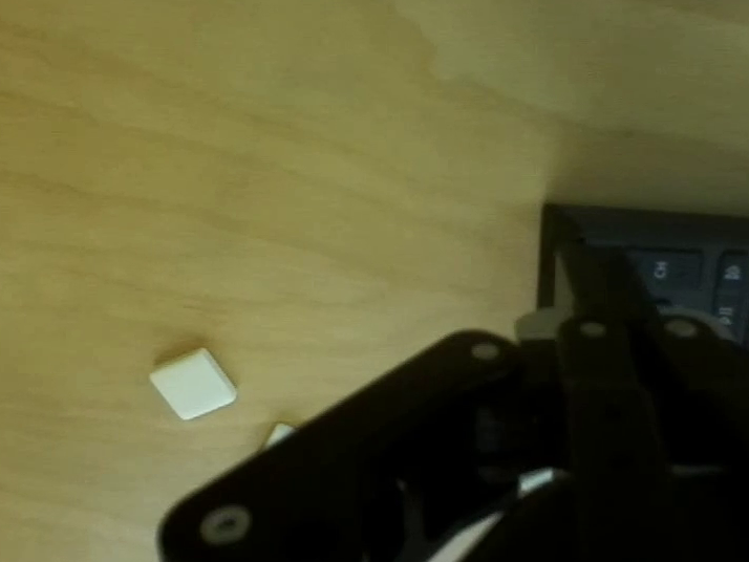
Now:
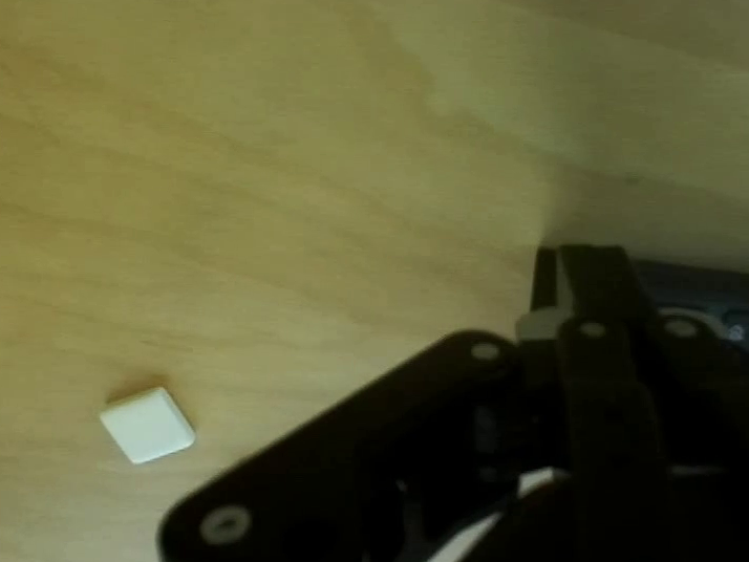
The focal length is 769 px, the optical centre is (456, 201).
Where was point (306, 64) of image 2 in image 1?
[317, 40]
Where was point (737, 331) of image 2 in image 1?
[734, 272]
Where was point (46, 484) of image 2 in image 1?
[106, 443]
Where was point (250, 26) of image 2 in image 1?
[263, 8]
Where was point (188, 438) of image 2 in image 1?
[230, 395]
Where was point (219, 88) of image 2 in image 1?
[239, 67]
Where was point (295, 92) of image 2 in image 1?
[308, 67]
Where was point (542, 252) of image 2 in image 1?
[547, 207]
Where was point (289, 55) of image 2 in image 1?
[300, 32]
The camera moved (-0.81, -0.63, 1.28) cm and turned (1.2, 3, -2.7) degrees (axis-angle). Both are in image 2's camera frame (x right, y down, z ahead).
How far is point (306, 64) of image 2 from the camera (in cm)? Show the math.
In image 1: (317, 40)
Lens distortion: small
Without the rotation = (317, 40) rotated by (-1.2, -3, 2.7) degrees = (283, 48)
Shift in x = 283 − 306 = -23 px
Pixels from centre = 283 − 456 = -173 px
Depth = (focal length × move right − pixels from centre × move ahead) / shift = (769 × (-0.81) − (-173) × 1.28) / (-23) = (-622.89 − (-221.44)) / (-23) = -401.45 / (-23) = 17.5 cm
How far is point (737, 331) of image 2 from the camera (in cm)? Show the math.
In image 1: (734, 272)
Lens distortion: small
Without the rotation = (734, 272) rotated by (-1.2, -3, 2.7) degrees = (686, 299)
Shift in x = 686 − 737 = -51 px
Pixels from centre = 686 − 456 = 230 px
Depth = (focal length × move right − pixels from centre × move ahead) / shift = (769 × (-0.81) − 230 × 1.28) / (-51) = (-622.89 − 294.4) / (-51) = -917.29 / (-51) = 18.0 cm
